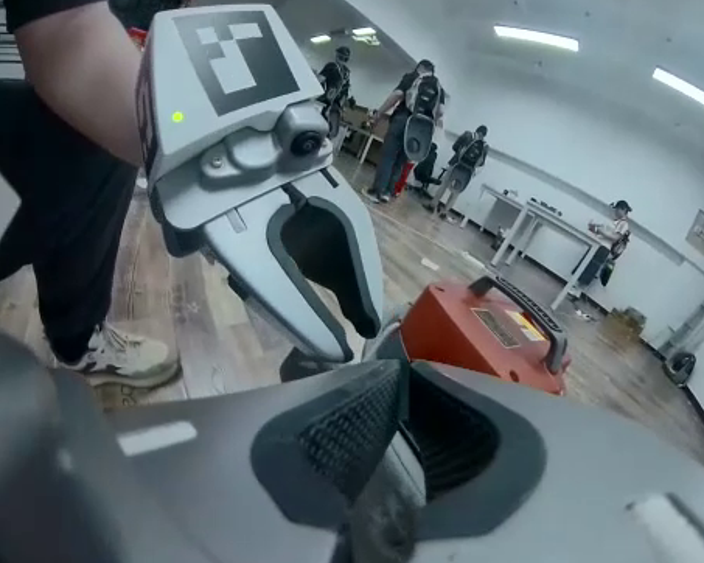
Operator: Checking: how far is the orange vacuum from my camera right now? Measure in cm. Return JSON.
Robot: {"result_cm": 24}
